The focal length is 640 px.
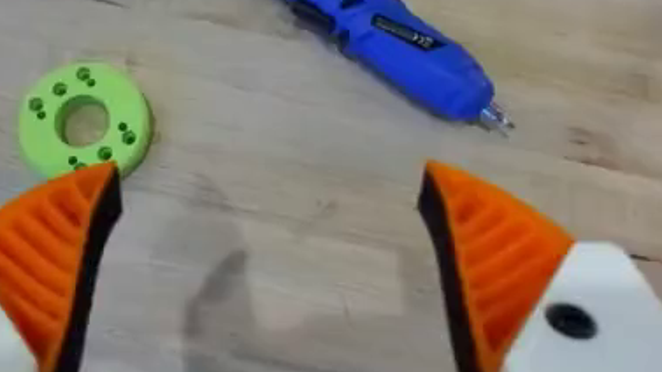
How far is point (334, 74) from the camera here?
0.466 meters

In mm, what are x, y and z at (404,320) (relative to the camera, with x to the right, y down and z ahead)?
(47, 87, 437)

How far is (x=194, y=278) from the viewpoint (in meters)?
0.425

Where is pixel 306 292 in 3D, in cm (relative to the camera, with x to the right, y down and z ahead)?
(-1.7, 7.0, 43.3)

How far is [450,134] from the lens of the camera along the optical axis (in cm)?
46.7

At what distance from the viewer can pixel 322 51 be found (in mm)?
469

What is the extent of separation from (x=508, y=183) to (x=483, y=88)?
0.073m

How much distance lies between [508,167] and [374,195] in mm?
96

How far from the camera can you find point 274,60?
0.463 m

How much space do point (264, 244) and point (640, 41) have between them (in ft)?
1.035

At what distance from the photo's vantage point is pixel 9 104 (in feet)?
1.420

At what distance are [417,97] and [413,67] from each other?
0.022 metres

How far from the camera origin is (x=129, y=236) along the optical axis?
0.425m

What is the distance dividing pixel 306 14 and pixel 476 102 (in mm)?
130

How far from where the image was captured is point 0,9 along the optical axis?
44.6 cm

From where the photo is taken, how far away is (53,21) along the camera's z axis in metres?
0.449

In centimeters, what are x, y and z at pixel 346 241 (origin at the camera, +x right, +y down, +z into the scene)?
(1.0, 3.7, 44.3)

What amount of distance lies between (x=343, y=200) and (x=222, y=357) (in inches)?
5.16
